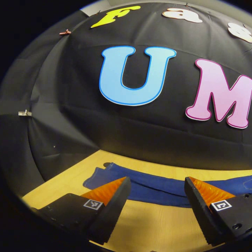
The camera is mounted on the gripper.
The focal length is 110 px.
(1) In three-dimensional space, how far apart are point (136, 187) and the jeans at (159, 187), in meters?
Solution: 0.09 m.
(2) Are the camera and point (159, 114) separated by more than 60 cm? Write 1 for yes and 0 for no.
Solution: 0
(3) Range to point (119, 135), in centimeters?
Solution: 55 cm.
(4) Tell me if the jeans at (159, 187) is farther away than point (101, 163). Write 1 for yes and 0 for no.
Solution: 0
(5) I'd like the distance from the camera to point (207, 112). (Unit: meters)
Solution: 0.36 m.
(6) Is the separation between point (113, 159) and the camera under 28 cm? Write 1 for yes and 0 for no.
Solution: 0
